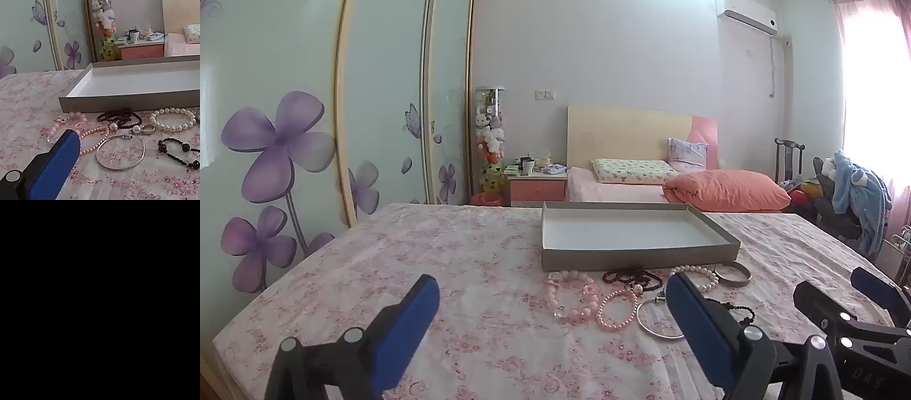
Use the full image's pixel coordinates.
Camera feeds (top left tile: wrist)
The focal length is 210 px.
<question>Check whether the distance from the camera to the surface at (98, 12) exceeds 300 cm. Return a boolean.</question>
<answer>false</answer>
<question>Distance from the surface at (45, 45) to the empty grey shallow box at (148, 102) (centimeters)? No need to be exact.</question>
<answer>147</answer>
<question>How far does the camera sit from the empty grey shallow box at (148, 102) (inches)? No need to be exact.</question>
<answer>14</answer>
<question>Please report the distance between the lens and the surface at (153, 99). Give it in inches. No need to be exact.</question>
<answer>14</answer>
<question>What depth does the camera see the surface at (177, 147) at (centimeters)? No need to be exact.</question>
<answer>27</answer>
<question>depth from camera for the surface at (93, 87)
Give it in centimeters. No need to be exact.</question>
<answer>50</answer>
